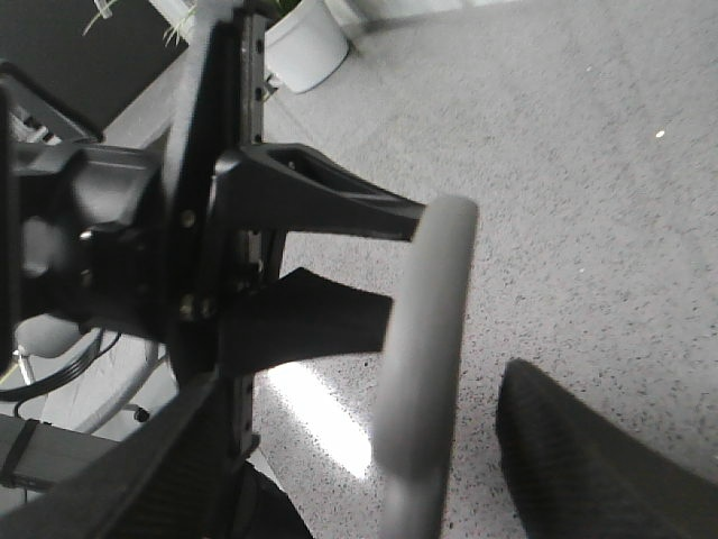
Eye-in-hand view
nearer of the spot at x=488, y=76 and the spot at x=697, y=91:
spot at x=697, y=91
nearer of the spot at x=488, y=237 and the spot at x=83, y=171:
spot at x=83, y=171
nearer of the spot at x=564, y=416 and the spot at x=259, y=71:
spot at x=564, y=416
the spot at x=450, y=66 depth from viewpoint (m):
0.764
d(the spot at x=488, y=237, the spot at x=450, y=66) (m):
0.364
